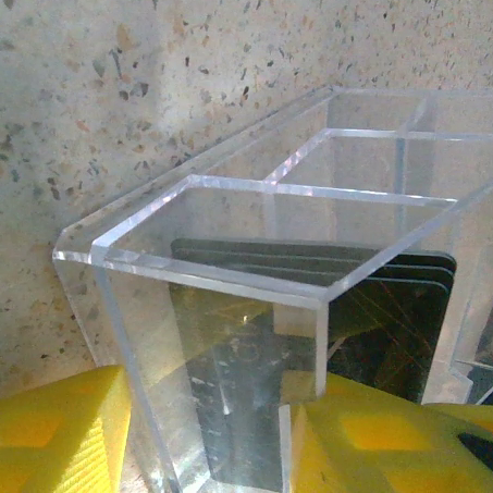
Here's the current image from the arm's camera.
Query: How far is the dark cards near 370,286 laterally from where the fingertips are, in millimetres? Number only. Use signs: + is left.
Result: -33
